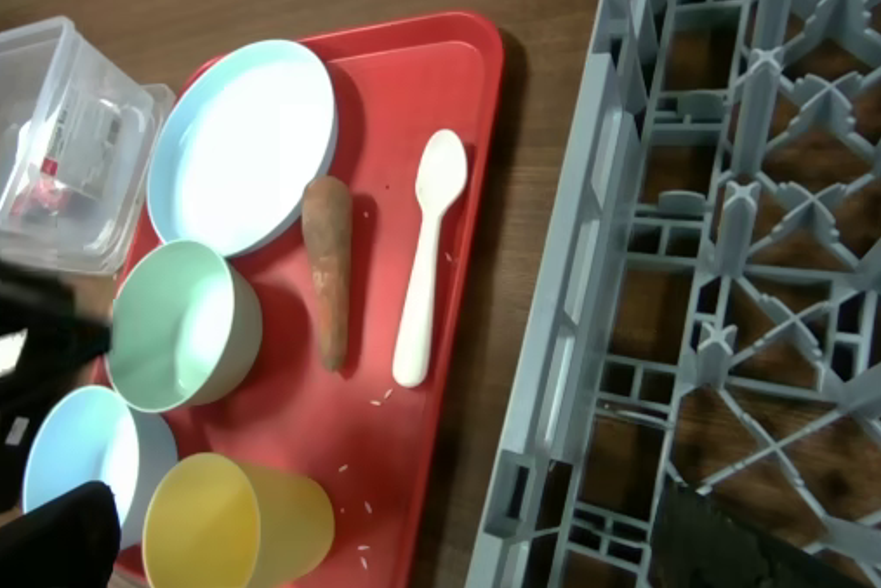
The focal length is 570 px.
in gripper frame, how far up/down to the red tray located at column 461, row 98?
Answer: up by 0.041m
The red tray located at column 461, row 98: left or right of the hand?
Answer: right
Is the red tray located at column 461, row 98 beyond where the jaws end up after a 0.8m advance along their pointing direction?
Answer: no
